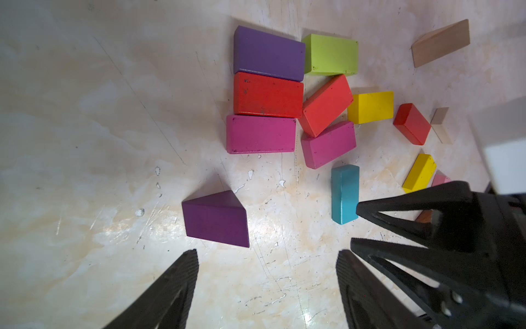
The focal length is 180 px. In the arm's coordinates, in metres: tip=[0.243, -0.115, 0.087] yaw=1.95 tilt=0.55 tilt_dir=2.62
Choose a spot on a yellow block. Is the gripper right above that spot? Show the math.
Yellow block: pixel (371, 106)
Where the gripper would land: (240, 227)
Error right in the picture: about 0.163 m
Error up in the picture: about 0.087 m
Picture right, in the arm's axes = (cos(yaw), sin(yaw)) = (cos(1.95), sin(1.95)) = (-0.370, 0.929)
Picture up, in the arm's axes = (-sin(yaw), cos(yaw)) = (-0.929, -0.370)
Move = error right * picture right + error up * picture up = 0.163 * (-0.370, 0.929) + 0.087 * (-0.929, -0.370) = (-0.141, 0.119) m
Target = tip + move = (0.243, -0.115) + (-0.141, 0.119) = (0.102, 0.004) m
Length of the move = sqrt((-0.141)^2 + 0.119^2) = 0.185 m
Lined up (within 0.02 m)? 0.185 >= 0.02, so no
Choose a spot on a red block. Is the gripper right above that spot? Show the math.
Red block: pixel (331, 99)
Where the gripper would land: (240, 227)
Error right in the picture: about 0.103 m
Error up in the picture: about 0.090 m
Picture right, in the arm's axes = (cos(yaw), sin(yaw)) = (cos(1.95), sin(1.95)) = (-0.370, 0.929)
Picture up, in the arm's axes = (-sin(yaw), cos(yaw)) = (-0.929, -0.370)
Move = error right * picture right + error up * picture up = 0.103 * (-0.370, 0.929) + 0.090 * (-0.929, -0.370) = (-0.122, 0.062) m
Target = tip + move = (0.243, -0.115) + (-0.122, 0.062) = (0.121, -0.053) m
Length of the move = sqrt((-0.122)^2 + 0.062^2) = 0.137 m
Lined up (within 0.02 m)? 0.137 >= 0.02, so no
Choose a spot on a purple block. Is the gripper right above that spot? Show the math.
Purple block: pixel (269, 55)
Where the gripper would land: (240, 227)
Error right in the picture: about 0.034 m
Error up in the picture: about 0.119 m
Picture right, in the arm's axes = (cos(yaw), sin(yaw)) = (cos(1.95), sin(1.95)) = (-0.370, 0.929)
Picture up, in the arm's axes = (-sin(yaw), cos(yaw)) = (-0.929, -0.370)
Move = error right * picture right + error up * picture up = 0.034 * (-0.370, 0.929) + 0.119 * (-0.929, -0.370) = (-0.123, -0.012) m
Target = tip + move = (0.243, -0.115) + (-0.123, -0.012) = (0.120, -0.127) m
Length of the move = sqrt((-0.123)^2 + (-0.012)^2) = 0.124 m
Lined up (within 0.02 m)? 0.124 >= 0.02, so no
